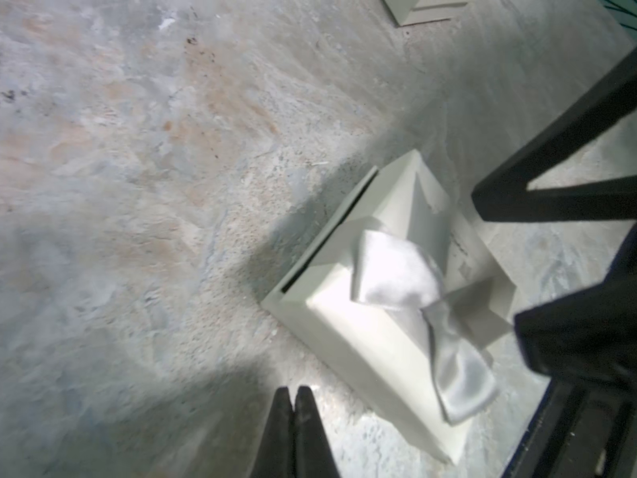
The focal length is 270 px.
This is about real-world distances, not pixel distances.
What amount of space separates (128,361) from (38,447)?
0.034 meters

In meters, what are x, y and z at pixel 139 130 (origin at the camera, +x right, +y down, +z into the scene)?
(-0.088, -0.049, 0.123)

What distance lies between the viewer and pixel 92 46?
0.417 feet

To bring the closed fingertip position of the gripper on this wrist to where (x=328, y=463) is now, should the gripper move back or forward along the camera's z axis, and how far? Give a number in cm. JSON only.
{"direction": "back", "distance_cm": 3.1}

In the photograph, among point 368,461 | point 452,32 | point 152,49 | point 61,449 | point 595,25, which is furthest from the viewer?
point 595,25

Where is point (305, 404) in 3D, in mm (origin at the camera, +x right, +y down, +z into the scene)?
(-5, 48, 82)

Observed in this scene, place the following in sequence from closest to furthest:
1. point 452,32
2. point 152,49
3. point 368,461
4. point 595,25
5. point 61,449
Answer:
point 61,449 < point 368,461 < point 152,49 < point 452,32 < point 595,25

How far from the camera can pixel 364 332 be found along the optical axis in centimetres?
8.9

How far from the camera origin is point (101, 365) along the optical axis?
91mm

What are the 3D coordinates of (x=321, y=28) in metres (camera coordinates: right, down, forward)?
(0.001, -0.137, 0.190)

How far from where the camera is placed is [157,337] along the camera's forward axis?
3.96 inches

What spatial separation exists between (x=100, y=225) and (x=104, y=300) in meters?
0.030

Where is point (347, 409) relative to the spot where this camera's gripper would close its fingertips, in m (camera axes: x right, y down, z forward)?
(0.022, 0.019, 0.026)

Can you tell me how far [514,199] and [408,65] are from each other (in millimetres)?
137

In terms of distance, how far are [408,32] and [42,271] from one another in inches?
10.83

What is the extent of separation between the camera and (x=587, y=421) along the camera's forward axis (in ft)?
0.543

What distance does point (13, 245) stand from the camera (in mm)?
92

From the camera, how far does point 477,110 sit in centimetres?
22.4

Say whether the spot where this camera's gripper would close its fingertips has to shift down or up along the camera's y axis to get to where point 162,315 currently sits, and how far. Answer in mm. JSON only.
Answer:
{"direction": "up", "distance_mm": 23}

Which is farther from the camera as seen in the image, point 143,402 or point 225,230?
point 225,230

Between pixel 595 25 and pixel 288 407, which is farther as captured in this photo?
pixel 595 25

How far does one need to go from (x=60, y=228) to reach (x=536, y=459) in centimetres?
24.6

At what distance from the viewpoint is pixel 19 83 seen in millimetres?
109

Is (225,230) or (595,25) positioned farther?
(595,25)

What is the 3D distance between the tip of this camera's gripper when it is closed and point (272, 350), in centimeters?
2.5

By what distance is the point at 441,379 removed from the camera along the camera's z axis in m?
0.094
